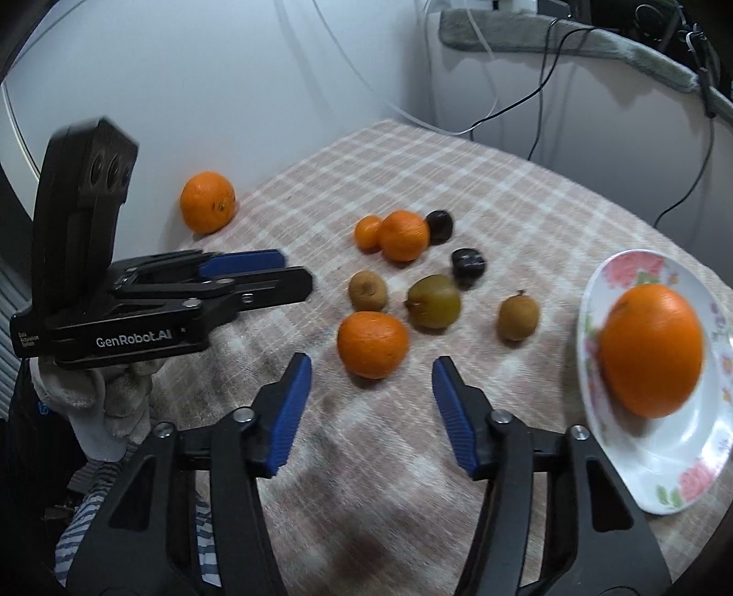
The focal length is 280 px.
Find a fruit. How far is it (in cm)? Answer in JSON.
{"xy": [372, 342], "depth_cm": 13.6}
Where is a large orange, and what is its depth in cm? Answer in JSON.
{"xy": [207, 201], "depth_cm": 26.6}
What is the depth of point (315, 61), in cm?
29.4
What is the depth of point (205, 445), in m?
0.060
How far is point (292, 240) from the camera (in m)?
0.250
